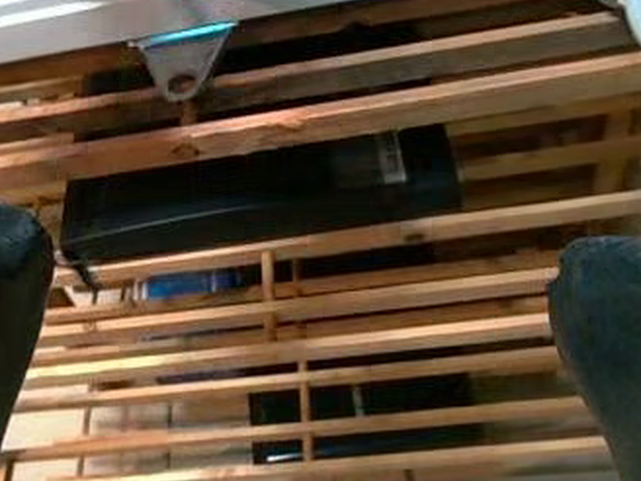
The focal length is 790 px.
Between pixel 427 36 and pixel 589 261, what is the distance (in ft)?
0.934

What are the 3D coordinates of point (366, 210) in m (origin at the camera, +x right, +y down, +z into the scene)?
(0.027, -0.019, 0.495)

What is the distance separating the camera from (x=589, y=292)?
0.318 feet

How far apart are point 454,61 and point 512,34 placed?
0.086ft

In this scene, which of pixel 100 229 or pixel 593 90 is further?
pixel 100 229

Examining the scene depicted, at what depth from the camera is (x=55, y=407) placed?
0.599 m

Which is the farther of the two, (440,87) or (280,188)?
(280,188)

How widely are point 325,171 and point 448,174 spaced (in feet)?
0.245

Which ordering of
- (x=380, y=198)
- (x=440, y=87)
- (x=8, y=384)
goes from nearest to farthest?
(x=8, y=384) → (x=440, y=87) → (x=380, y=198)

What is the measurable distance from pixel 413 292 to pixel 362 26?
18.4 cm

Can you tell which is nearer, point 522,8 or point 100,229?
point 522,8

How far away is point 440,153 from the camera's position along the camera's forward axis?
49.3 cm

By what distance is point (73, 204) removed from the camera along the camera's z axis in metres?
0.506

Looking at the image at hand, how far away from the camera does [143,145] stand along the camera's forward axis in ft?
1.052

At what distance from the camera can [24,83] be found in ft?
1.206

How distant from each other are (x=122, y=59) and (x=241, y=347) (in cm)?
21.0

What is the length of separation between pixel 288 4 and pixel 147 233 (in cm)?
20.6

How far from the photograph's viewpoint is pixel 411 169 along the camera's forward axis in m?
0.490

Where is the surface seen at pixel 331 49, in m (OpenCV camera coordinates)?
(0.005, -0.089, 0.364)

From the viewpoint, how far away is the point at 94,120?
0.342 meters

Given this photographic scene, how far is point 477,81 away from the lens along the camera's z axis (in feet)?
1.046

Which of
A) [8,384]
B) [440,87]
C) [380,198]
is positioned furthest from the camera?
[380,198]

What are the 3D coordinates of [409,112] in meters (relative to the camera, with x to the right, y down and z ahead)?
(0.035, -0.052, 0.320)
